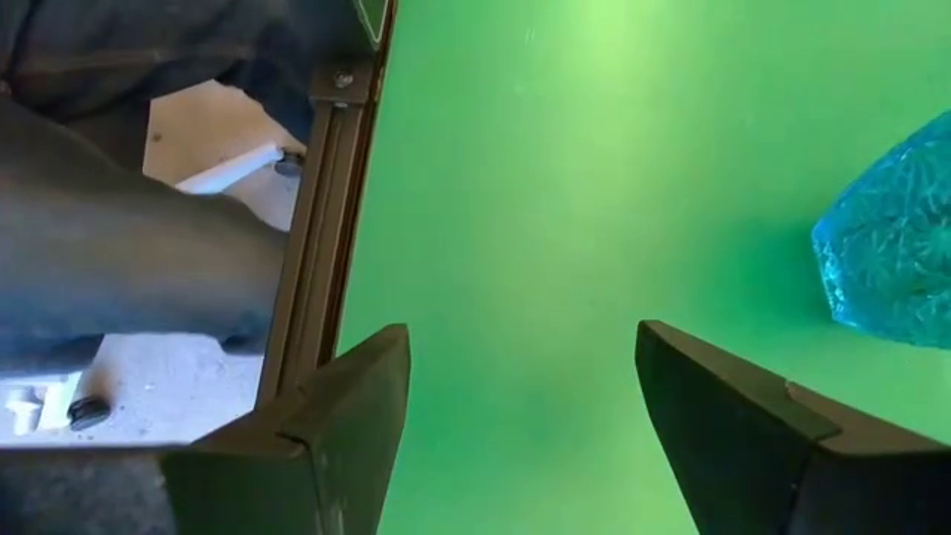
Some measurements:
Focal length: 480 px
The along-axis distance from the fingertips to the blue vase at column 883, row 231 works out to 0.05 m.
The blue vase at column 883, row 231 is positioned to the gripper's right.
